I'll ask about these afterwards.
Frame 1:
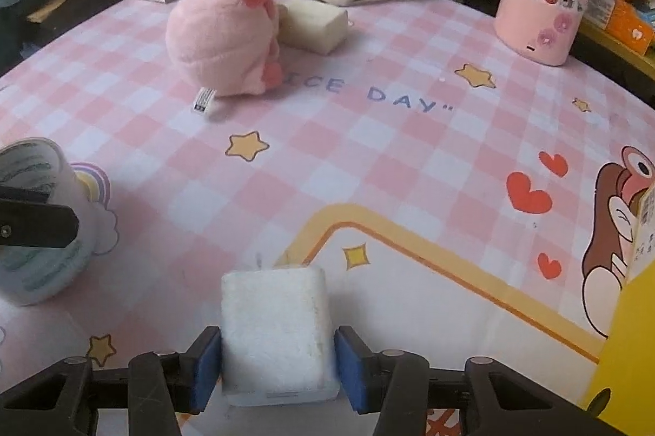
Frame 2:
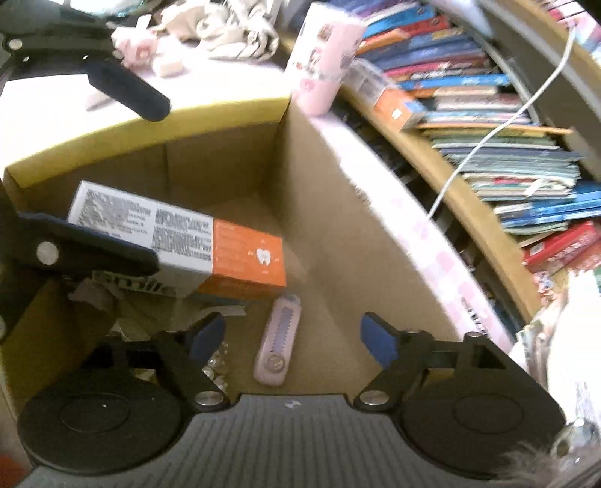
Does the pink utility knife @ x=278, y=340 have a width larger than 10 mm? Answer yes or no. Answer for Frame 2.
Yes.
